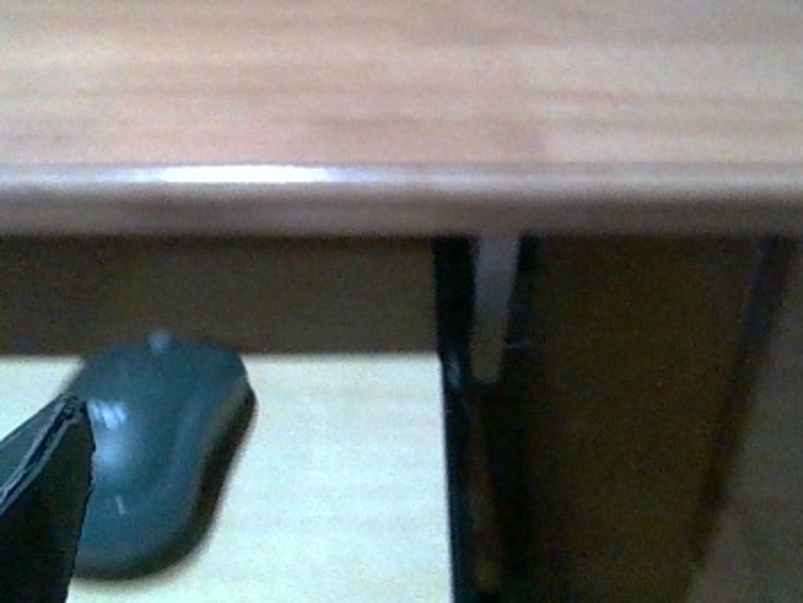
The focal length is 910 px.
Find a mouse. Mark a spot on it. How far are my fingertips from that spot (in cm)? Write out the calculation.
Where the fingertips would meet: pixel (449, 432), depth ≈ 10.0 cm
Mouse: pixel (155, 449), depth ≈ 26.3 cm
Ahead = object depth - fingertip depth = 26.3 - 10.0 = 16.3 cm
Right of the fingertips ≈ -7.3 cm
Down from the fingertips ≈ 4.2 cm
Total distance = √(ahead² + right² + down²) = √(16.3² + (-7.3)² + 4.2²) = 18.3 cm
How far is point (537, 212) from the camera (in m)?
0.299
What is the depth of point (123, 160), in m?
0.313
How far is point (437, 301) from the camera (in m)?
0.370
